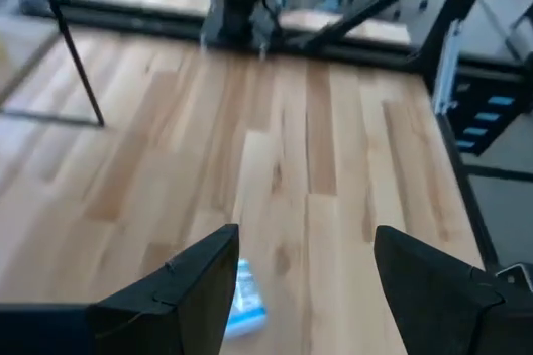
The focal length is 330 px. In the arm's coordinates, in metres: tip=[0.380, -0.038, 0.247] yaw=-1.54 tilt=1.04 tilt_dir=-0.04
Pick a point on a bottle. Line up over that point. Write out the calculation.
Bottle: at (246, 299)
Going straight down, the gripper lands: below the picture
Offset right in the picture ≈ -0.021 m
Offset up in the picture ≈ 0.055 m
Picture right, in the arm's axes = (cos(yaw), sin(yaw)) = (cos(-1.54), sin(-1.54)) = (0.031, -1.000)
Picture up, in the arm's axes = (-sin(yaw), cos(yaw)) = (1.000, 0.031)
Move = offset right × picture right + offset up × picture up = -0.021 × (0.031, -1.000) + 0.055 × (1.000, 0.031) = (0.054, 0.023) m
Goal = tip + move = (0.380, -0.038) + (0.054, 0.023) = (0.434, -0.015) m
Length of the move = √(0.054² + 0.023²) = 0.059 m
Already lined up (within 0.02 m)? 0.059 ≥ 0.02, so no
